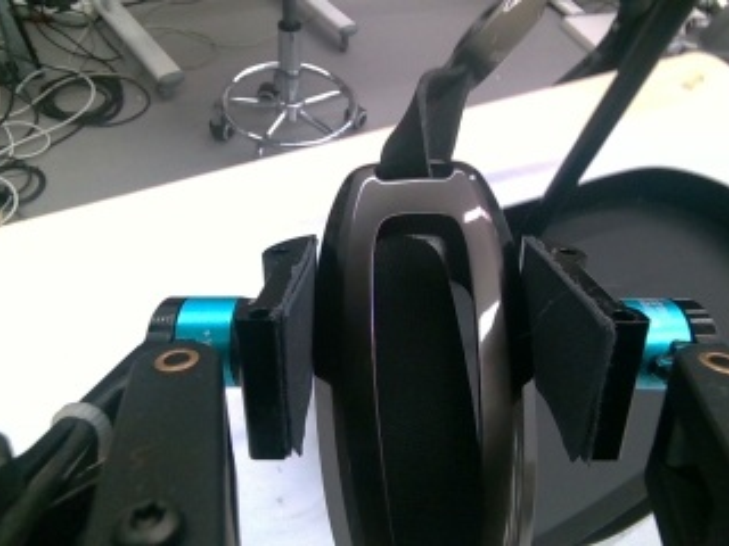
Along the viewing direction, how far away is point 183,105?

131.4 centimetres

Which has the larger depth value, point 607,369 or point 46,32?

point 46,32

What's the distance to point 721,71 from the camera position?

50.9 centimetres

